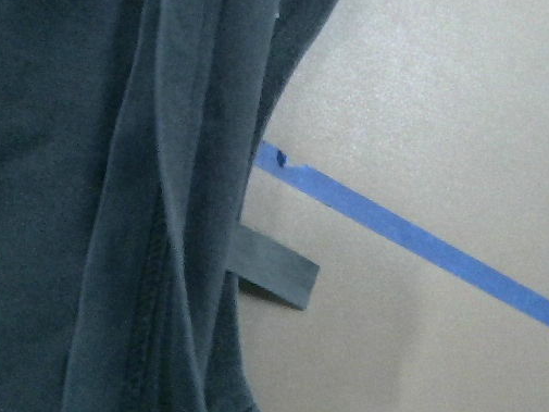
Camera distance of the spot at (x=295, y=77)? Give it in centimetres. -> 18.4 centimetres.
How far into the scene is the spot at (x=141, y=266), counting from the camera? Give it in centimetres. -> 15.0 centimetres.
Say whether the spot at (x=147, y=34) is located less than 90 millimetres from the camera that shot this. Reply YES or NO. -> NO.
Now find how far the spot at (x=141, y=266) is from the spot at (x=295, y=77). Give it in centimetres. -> 8.8 centimetres.
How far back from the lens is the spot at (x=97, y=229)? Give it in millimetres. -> 150 millimetres.
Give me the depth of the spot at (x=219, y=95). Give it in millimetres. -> 159 millimetres.
